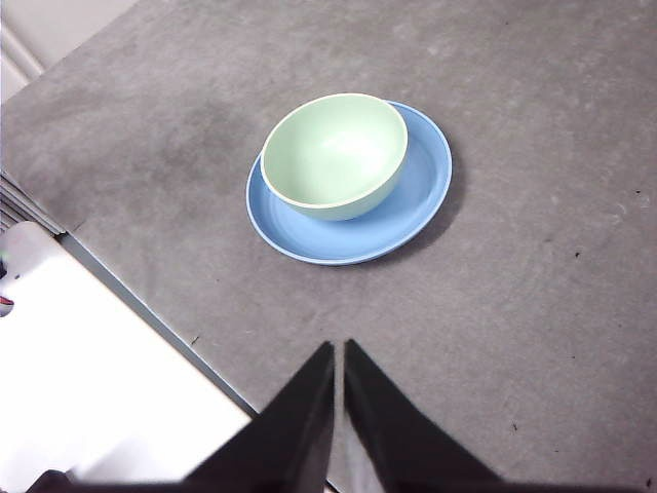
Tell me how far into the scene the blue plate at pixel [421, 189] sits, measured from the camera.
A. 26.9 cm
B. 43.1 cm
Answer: B
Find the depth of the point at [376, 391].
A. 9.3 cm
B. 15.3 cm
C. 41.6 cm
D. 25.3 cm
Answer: A
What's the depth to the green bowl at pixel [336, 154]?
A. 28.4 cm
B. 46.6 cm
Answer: B
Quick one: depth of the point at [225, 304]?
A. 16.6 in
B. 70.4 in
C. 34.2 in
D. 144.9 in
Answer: A
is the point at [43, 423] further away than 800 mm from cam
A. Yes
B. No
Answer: B
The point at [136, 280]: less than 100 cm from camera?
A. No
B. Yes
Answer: B
